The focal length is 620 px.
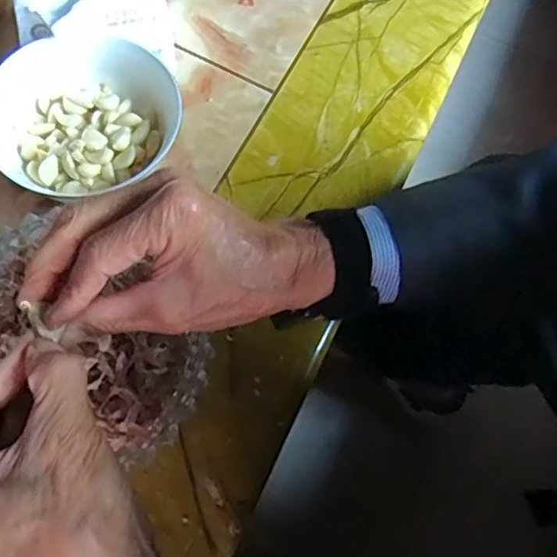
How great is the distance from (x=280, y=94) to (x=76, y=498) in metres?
0.38

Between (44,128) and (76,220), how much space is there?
197mm

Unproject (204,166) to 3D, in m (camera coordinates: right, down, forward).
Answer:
(-0.062, -0.093, 0.502)

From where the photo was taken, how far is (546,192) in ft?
1.17

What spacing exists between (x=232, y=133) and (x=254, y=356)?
0.626ft

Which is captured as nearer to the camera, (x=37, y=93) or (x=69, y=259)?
(x=69, y=259)

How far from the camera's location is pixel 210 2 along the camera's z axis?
0.56 metres

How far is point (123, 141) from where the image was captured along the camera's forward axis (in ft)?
1.45

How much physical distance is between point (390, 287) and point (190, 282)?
0.381 feet

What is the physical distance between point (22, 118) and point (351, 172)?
26.7 centimetres

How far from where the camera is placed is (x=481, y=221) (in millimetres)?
347

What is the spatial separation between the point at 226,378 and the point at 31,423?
0.19m

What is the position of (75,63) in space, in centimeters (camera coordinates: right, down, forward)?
(-15.6, -16.5, 45.2)

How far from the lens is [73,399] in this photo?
0.28 meters

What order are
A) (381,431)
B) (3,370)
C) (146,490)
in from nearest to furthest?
(3,370), (146,490), (381,431)

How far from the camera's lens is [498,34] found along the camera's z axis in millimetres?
1242

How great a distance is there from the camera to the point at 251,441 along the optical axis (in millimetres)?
437

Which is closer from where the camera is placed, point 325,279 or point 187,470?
point 325,279

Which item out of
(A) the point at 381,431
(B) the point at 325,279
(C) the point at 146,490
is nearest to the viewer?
(B) the point at 325,279

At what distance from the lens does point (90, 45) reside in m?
0.45

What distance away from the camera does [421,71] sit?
563 millimetres

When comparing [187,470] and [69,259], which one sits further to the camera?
[187,470]

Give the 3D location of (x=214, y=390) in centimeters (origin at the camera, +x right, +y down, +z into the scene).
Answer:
(-4.6, 7.7, 43.7)
